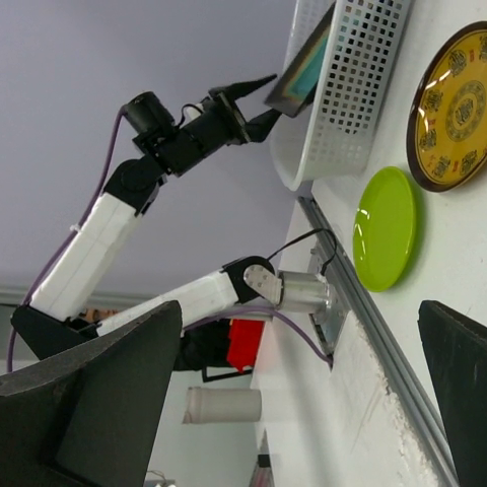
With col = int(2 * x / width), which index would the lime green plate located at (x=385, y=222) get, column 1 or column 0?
column 1
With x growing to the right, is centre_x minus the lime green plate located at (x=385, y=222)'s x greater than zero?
no
